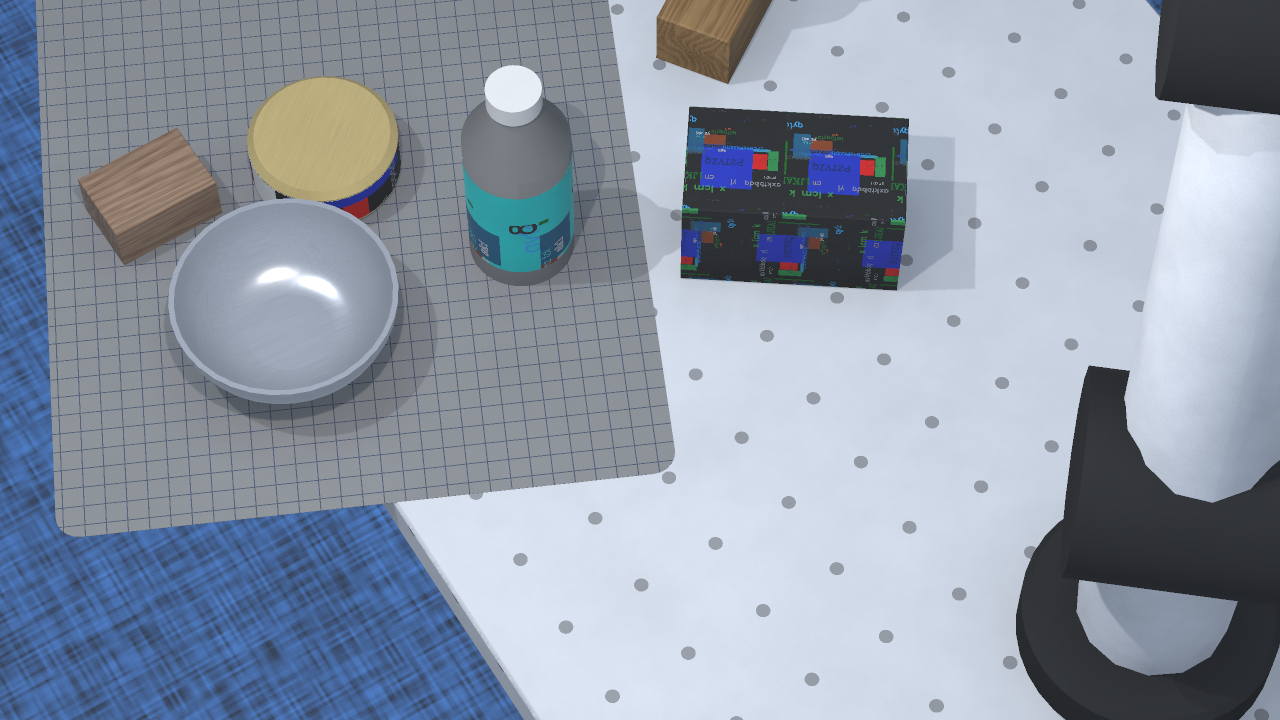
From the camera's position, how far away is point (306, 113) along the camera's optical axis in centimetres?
181.1

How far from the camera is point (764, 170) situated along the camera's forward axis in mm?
1748

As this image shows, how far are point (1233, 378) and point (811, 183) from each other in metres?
0.368

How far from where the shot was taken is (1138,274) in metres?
1.800

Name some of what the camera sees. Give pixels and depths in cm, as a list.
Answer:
- bottle (518, 181): 170.5 cm
- bowl (284, 300): 178.6 cm

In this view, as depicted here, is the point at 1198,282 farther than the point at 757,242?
No

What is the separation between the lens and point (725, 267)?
5.855ft

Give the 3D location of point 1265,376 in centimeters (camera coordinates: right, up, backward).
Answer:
(28.0, -0.7, -143.7)

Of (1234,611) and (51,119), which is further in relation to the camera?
(51,119)

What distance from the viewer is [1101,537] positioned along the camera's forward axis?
4.937ft

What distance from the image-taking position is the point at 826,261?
1772mm

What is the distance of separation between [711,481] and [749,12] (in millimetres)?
290

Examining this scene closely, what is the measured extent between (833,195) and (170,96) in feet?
1.312

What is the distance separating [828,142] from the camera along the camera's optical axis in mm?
1758

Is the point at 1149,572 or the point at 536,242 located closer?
the point at 1149,572

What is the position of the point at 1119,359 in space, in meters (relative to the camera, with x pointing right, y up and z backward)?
(0.264, 0.000, -1.772)

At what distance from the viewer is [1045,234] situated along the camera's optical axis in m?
1.813

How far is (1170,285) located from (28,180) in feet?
5.175
